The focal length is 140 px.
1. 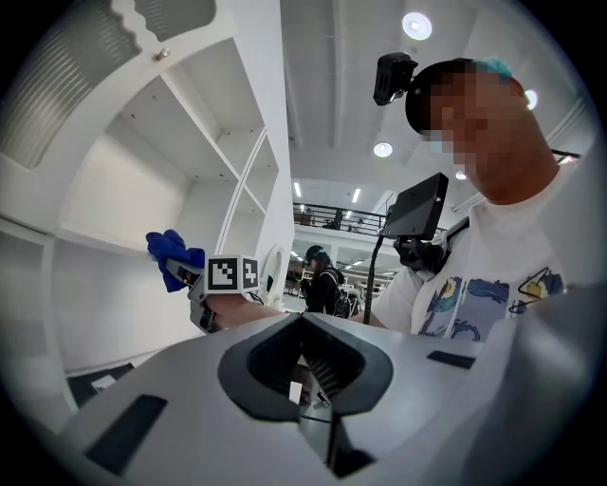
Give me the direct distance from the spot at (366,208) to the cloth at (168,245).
621.3 centimeters
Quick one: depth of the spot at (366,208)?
547.8 centimeters
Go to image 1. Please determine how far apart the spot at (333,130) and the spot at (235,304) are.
479.0 centimeters
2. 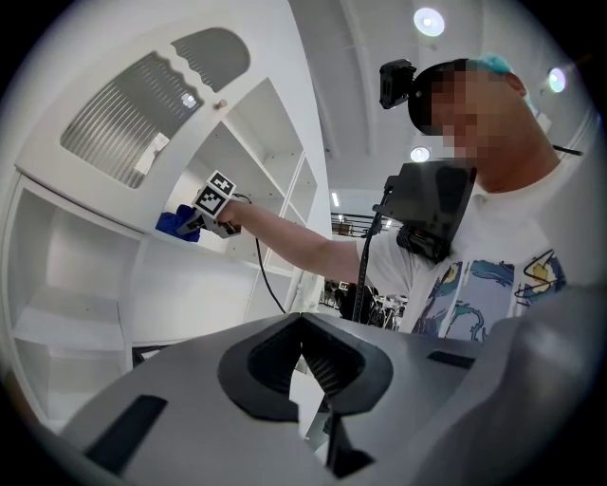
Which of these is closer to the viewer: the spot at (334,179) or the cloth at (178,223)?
The cloth at (178,223)
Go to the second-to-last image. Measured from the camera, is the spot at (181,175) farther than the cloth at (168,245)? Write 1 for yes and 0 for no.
1
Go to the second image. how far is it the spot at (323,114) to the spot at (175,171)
449.8 centimeters
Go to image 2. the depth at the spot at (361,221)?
511.6 centimeters
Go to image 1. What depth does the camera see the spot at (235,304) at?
22.9 centimeters
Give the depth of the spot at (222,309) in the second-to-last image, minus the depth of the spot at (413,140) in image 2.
-255.8 centimeters
